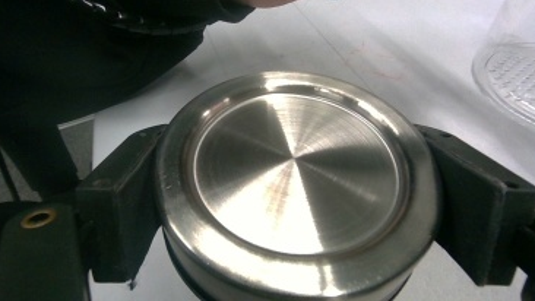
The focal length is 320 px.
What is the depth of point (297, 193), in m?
0.071
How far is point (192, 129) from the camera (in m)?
0.081
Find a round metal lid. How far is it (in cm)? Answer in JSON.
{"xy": [296, 189], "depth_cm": 7.2}
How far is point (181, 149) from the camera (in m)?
0.077
